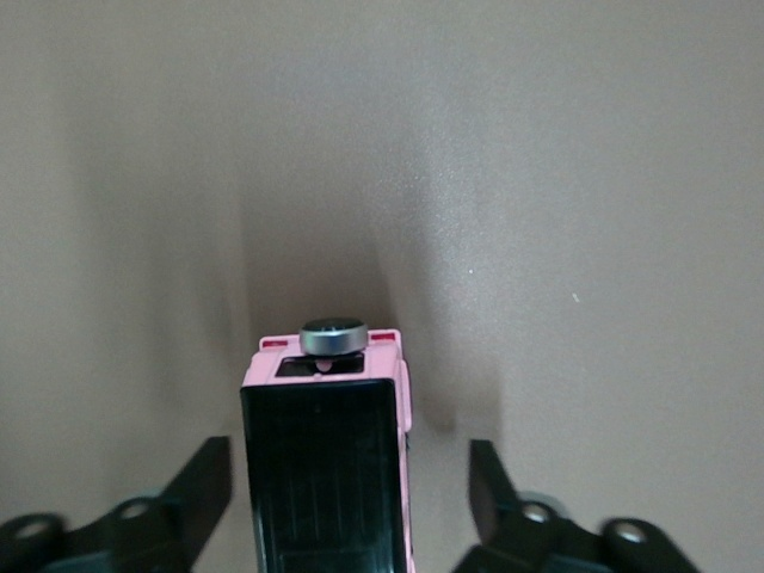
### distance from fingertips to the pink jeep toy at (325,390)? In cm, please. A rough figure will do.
5 cm

